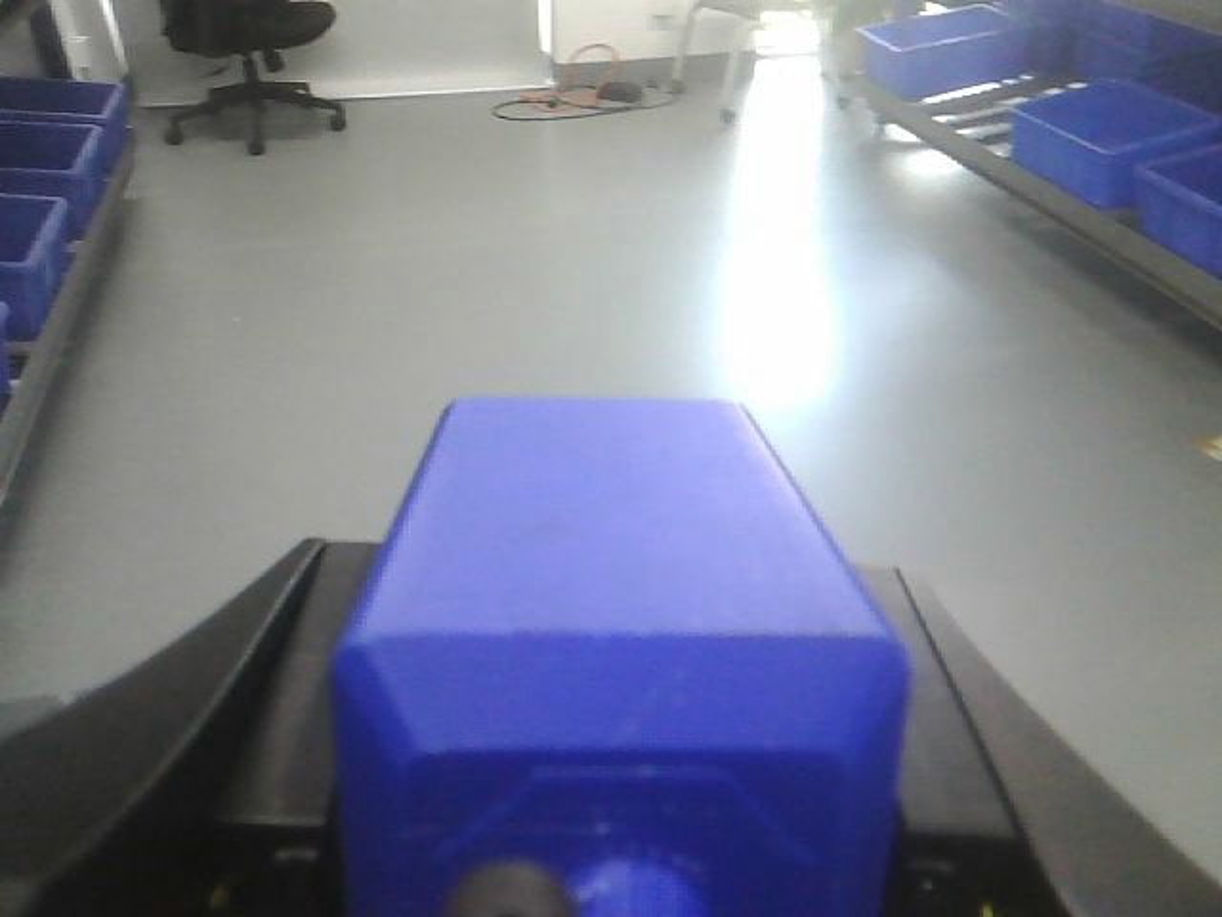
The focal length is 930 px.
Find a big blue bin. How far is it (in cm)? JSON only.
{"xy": [621, 673], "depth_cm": 7.1}
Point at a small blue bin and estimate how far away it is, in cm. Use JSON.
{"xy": [919, 56], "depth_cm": 290.6}
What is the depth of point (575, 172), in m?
3.117
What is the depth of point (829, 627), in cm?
7.4
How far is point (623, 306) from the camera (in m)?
2.342
